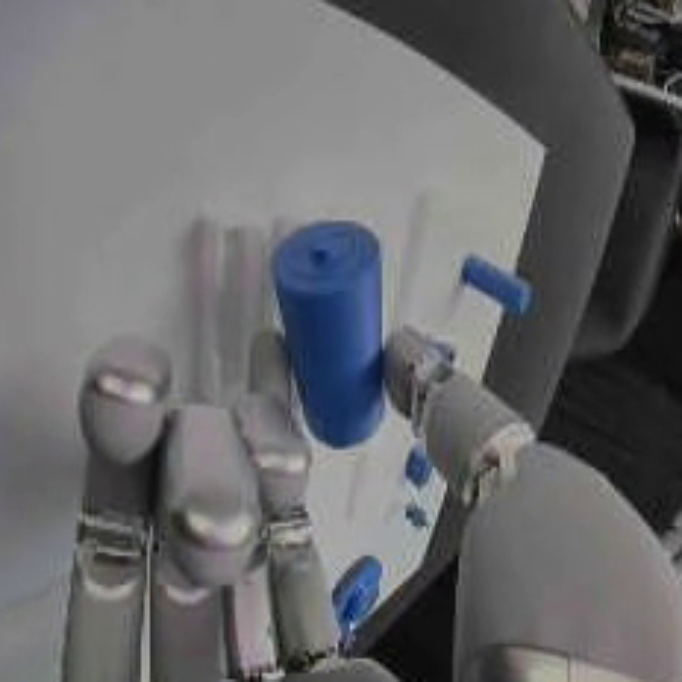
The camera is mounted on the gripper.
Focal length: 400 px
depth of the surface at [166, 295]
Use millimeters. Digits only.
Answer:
125
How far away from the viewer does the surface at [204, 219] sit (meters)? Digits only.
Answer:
0.126
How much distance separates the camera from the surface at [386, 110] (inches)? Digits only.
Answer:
6.4
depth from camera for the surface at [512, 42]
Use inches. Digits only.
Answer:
8.5
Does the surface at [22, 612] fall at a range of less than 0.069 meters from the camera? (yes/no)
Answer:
no
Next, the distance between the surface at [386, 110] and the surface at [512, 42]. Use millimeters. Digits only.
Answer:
126
